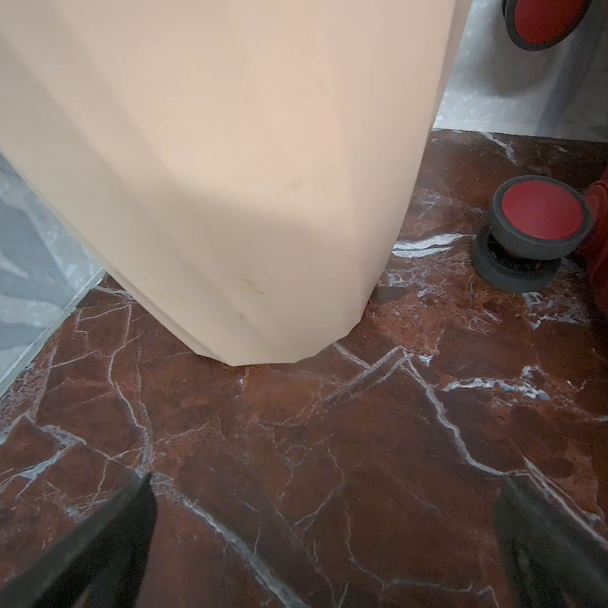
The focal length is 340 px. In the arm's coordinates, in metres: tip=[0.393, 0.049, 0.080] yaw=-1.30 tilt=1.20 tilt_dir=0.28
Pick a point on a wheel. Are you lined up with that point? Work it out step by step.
Wheel: pixel (519, 275)
Where the gripper would land if lowered vertically: (329, 543)
Error right in the picture ≈ 0.125 m
Error up in the picture ≈ 0.133 m
Picture right, in the arm's axes = (cos(yaw), sin(yaw)) = (cos(-1.30), sin(-1.30)) = (0.267, -0.964)
Picture up, in the arm's axes = (-sin(yaw), cos(yaw)) = (0.964, 0.267)
Move = error right · picture right + error up · picture up = 0.125 · (0.267, -0.964) + 0.133 · (0.964, 0.267) = (0.162, -0.085) m
New position = tip + move = (0.393, 0.049) + (0.162, -0.085) = (0.555, -0.036) m
Distance to move = √(0.162² + (-0.085)²) = 0.183 m
Lined up (within 0.02 m)? 0.183 ≥ 0.02, so no
